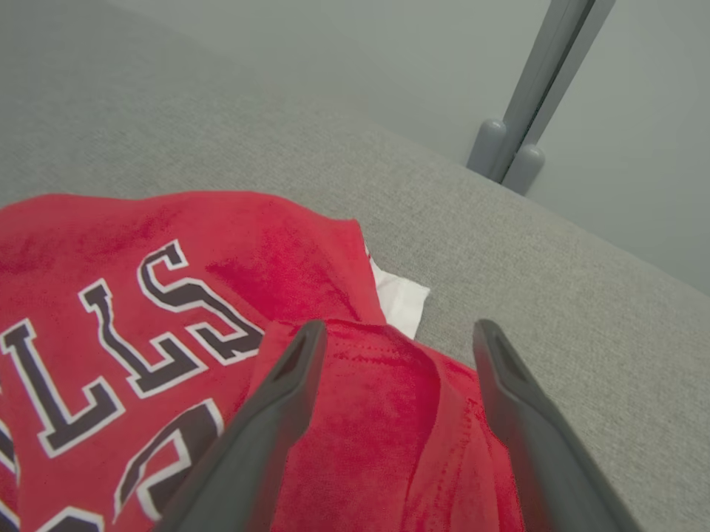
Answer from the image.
The depth at point (550, 93) is 44.3 cm.
The estimated depth of point (102, 76) from the camera is 31.1 cm.
The range from the camera to point (396, 182) is 26.5 cm.
Point (49, 332) has a depth from the camera of 15.4 cm.
Comparing point (184, 355) and point (191, 136), the smaller distance from the camera belongs to point (184, 355).
Point (363, 135) sits 29.8 cm from the camera.
